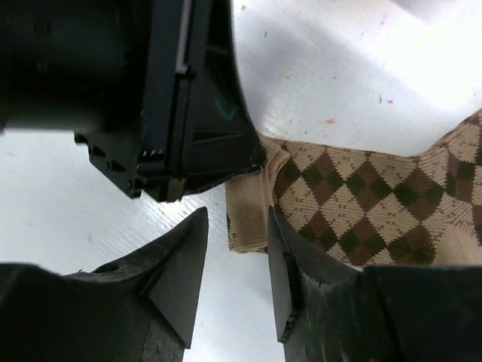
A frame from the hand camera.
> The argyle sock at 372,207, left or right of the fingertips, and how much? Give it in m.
Probably 0.087m to the right.
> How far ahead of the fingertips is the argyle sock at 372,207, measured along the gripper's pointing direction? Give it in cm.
It's 2.9cm.
